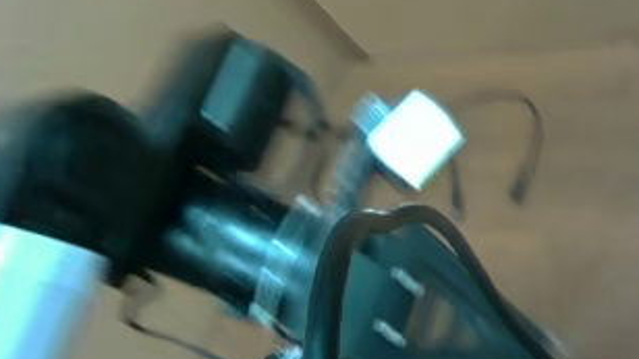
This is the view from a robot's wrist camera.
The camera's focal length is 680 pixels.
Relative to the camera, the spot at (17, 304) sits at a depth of 0.274 m.
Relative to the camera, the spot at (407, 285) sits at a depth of 0.264 m.
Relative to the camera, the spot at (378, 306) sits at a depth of 0.260 m.
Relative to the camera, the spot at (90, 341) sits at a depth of 0.899 m.
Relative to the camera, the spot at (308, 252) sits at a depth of 0.313 m.
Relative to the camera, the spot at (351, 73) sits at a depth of 1.112 m.
